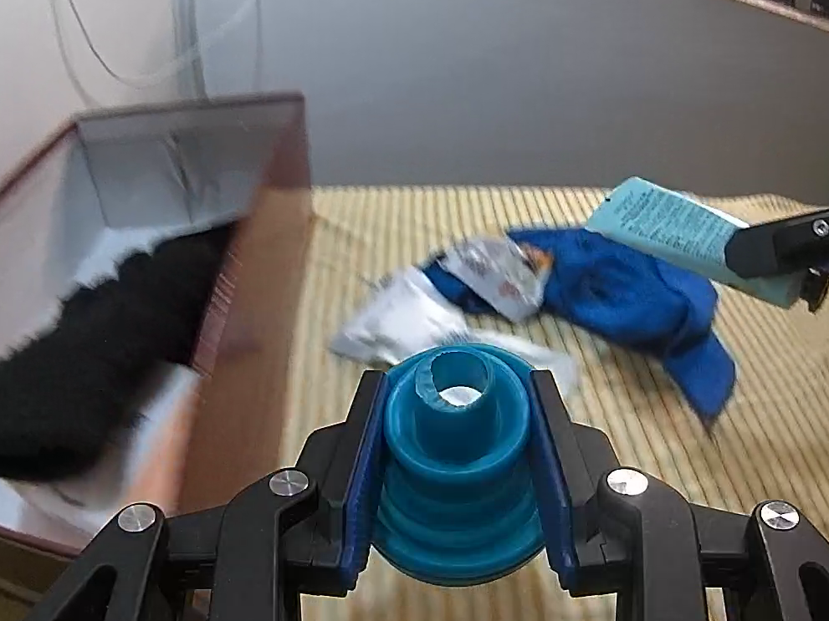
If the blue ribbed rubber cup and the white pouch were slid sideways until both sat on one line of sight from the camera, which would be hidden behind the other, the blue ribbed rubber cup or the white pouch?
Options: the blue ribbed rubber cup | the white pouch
the white pouch
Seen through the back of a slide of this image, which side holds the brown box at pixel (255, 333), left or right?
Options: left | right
right
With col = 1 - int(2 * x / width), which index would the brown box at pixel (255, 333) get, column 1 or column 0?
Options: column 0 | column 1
column 1
